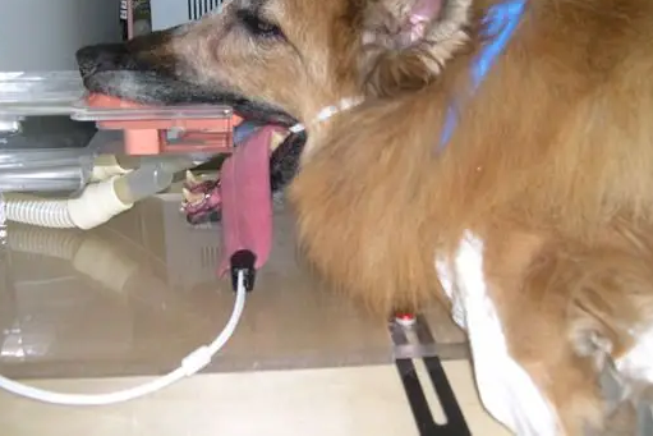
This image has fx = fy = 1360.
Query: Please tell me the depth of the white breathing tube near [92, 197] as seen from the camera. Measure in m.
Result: Approximately 1.607 m
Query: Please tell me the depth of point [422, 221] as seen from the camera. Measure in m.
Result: Approximately 1.345 m
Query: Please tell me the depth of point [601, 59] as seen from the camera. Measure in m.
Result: Approximately 1.271 m
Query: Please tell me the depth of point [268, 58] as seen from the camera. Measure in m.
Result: Approximately 1.490 m
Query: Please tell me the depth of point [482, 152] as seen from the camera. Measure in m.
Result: Approximately 1.305 m
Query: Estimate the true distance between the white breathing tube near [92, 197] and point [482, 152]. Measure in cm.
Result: Approximately 52.2 cm
